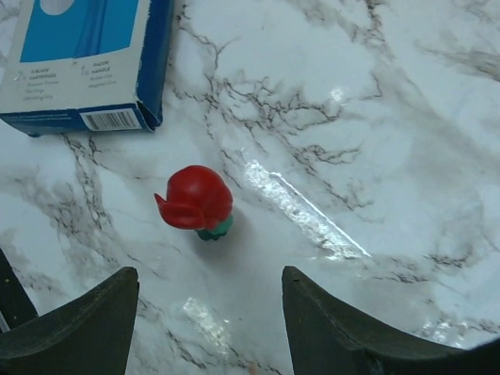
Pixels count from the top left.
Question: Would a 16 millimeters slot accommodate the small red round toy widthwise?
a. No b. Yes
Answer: a

